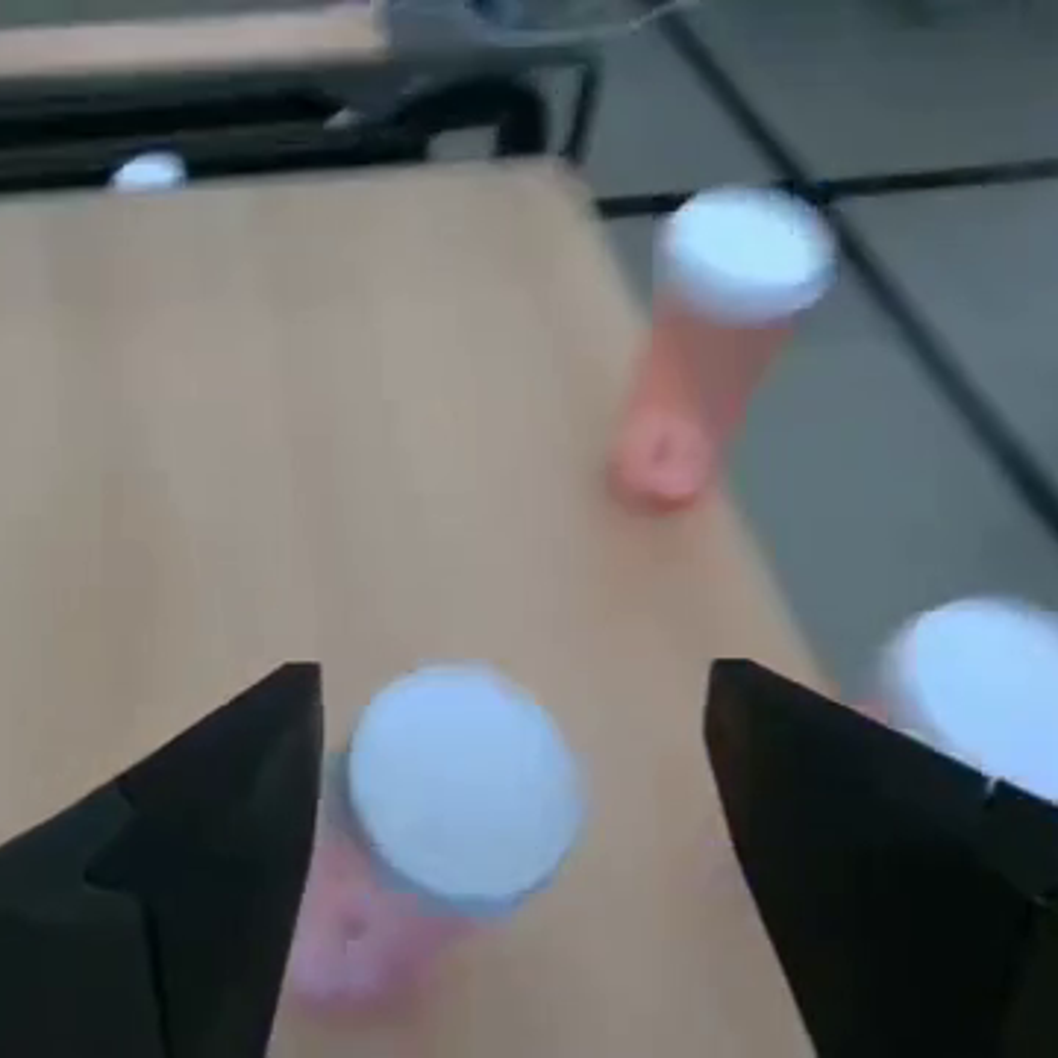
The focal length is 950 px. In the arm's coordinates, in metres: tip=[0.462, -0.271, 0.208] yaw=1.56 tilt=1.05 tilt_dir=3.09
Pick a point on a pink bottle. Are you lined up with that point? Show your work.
Pink bottle: pixel (448, 824)
Where the gripper would land if it went straight down: (513, 696)
Error right in the picture: about -0.008 m
Error up in the picture: about -0.015 m
Picture right, in the arm's axes = (cos(yaw), sin(yaw)) = (cos(1.56), sin(1.56)) = (0.011, 1.000)
Picture up, in the arm's axes = (-sin(yaw), cos(yaw)) = (-1.000, 0.011)
Move = error right * picture right + error up * picture up = -0.008 * (0.011, 1.000) + (-0.015) * (-1.000, 0.011) = (0.015, -0.008) m
Goal = tip + move = (0.462, -0.271) + (0.015, -0.008) = (0.477, -0.279) m
Length of the move = sqrt(0.015^2 + (-0.008)^2) = 0.017 m
Lined up (within 0.02 m)? 0.017 < 0.02, so yes
